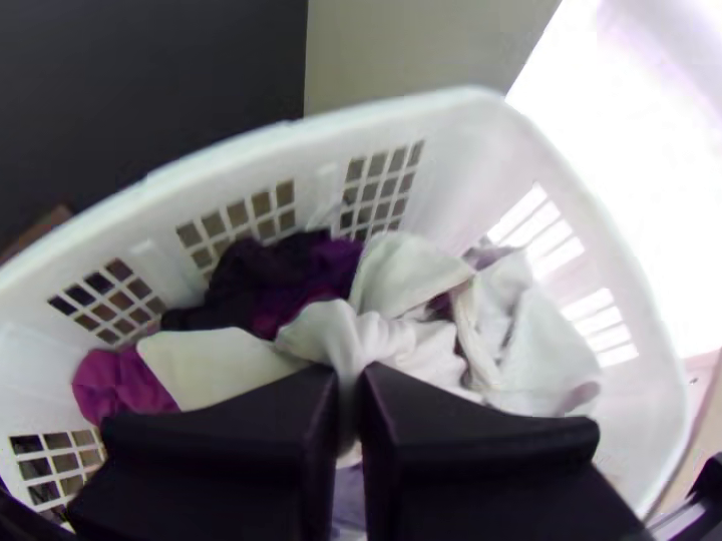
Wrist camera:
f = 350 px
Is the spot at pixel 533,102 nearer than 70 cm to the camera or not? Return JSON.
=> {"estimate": true}
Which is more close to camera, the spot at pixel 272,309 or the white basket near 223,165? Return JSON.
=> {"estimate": "white basket near 223,165"}
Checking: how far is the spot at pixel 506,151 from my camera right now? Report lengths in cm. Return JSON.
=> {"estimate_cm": 30.9}
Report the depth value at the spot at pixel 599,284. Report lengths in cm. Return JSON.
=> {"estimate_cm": 27.4}
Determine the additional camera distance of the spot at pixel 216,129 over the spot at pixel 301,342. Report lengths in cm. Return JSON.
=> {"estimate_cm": 74.7}
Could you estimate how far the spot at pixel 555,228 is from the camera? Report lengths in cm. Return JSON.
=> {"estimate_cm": 30.0}
